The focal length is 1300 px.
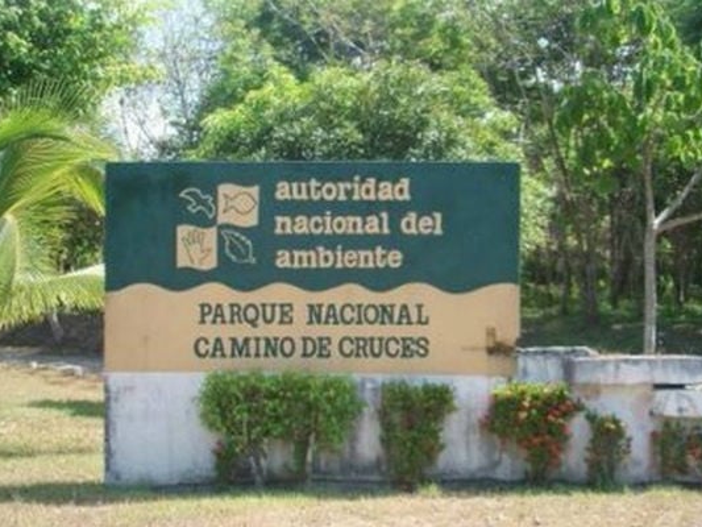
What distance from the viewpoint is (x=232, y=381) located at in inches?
370

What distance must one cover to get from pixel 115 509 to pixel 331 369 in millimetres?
1982

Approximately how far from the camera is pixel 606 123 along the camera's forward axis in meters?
13.1

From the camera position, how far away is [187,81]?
33.3 metres

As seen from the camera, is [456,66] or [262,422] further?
[456,66]

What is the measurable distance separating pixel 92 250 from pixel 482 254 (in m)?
14.4

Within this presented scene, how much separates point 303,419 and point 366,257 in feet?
4.24

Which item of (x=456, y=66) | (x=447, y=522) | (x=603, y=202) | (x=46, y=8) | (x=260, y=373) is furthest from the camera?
(x=603, y=202)

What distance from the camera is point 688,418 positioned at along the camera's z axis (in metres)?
9.48

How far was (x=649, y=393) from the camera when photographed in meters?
9.55

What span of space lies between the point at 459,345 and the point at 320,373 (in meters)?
1.04

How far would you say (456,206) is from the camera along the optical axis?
31.9ft

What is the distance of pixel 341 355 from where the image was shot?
31.7 ft

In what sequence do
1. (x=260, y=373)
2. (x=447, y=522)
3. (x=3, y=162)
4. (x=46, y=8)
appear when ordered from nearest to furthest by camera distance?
(x=447, y=522) → (x=260, y=373) → (x=3, y=162) → (x=46, y=8)

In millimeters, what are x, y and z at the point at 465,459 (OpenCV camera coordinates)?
(851, 1453, 9649)

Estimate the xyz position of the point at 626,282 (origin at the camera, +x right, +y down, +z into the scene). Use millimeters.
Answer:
(6316, 438, 29775)

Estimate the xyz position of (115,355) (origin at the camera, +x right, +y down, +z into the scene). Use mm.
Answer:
(-1751, 680, 9672)

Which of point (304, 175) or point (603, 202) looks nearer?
point (304, 175)

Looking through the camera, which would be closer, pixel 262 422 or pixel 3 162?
pixel 262 422

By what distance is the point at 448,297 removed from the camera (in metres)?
9.63

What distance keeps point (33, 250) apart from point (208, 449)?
9.44 ft

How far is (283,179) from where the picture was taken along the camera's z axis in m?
9.75

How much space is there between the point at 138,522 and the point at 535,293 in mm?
24100
